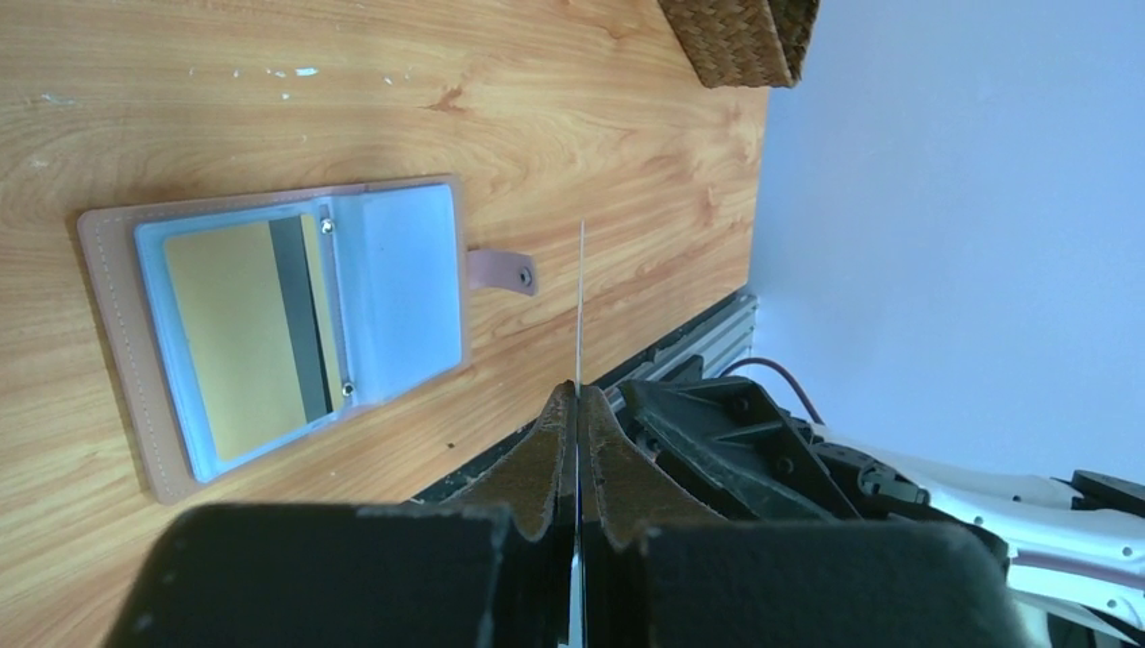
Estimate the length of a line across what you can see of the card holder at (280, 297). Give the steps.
Real size: about 17.8 cm
Edges: (116, 361), (505, 252)
Size in the image = sqrt((505 - 116)^2 + (361 - 252)^2) = 404 px
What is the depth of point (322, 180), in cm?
23.5
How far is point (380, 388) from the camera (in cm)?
27.2
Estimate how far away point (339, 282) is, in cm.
24.0
